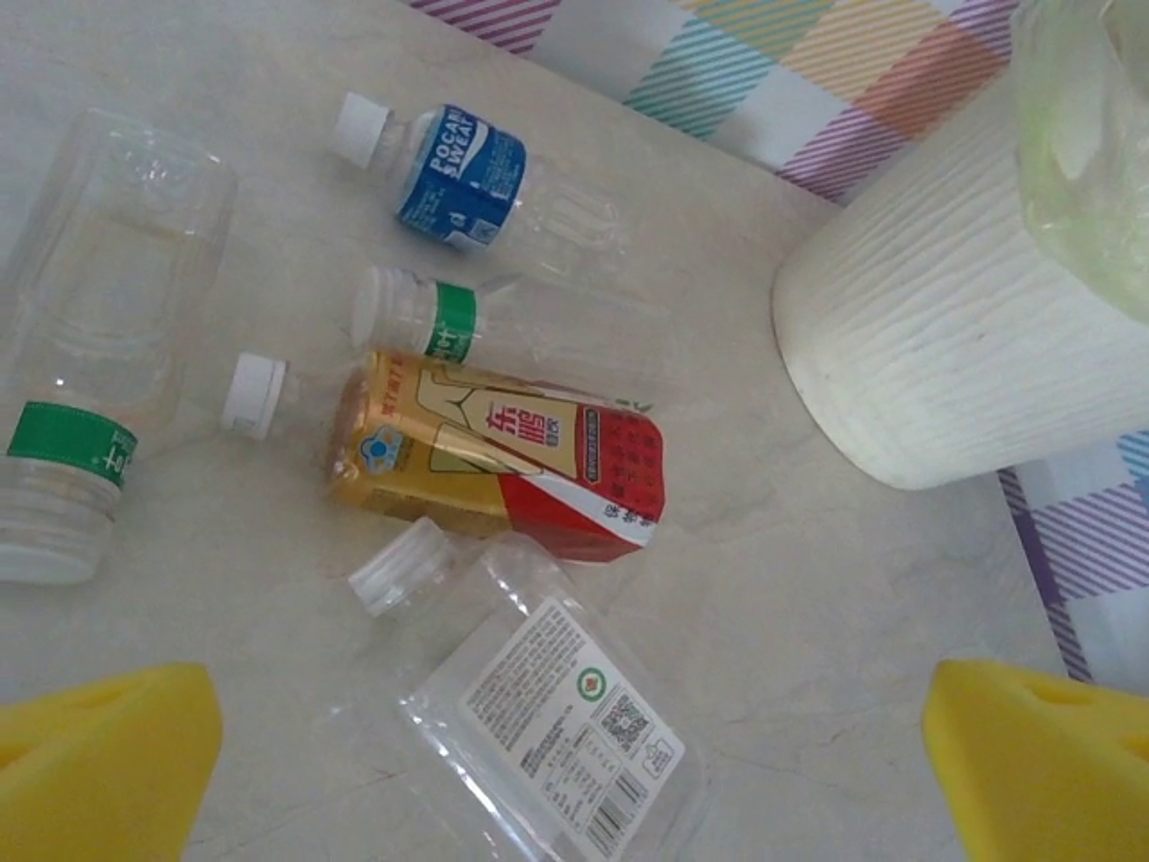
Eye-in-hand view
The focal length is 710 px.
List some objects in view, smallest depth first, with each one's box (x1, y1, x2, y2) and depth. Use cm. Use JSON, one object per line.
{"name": "clear plastic bottle", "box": [350, 519, 707, 862], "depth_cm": 25.8}
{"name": "clear plastic bottle", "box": [0, 111, 237, 584], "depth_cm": 28.0}
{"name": "clear plastic bottle", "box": [332, 93, 625, 278], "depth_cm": 33.7}
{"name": "clear plastic bottle", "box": [350, 268, 675, 411], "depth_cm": 35.0}
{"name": "white trash bin", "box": [774, 72, 1149, 488], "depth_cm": 43.1}
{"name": "checkered cloth", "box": [409, 0, 1018, 201], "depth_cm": 56.3}
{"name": "checkered cloth", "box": [1000, 431, 1149, 695], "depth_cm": 64.0}

